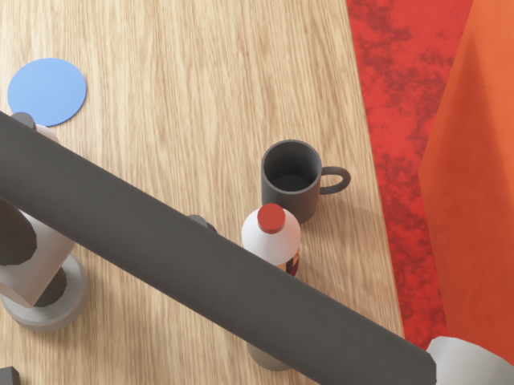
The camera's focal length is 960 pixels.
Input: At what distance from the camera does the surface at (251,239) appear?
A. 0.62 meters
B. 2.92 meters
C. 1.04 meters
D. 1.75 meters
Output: C
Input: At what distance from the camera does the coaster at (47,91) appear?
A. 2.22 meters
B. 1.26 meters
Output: B
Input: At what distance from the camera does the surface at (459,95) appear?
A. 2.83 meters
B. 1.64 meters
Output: B
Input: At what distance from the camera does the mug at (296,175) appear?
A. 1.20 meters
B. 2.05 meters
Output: A
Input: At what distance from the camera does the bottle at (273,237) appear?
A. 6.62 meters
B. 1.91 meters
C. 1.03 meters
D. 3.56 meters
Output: C
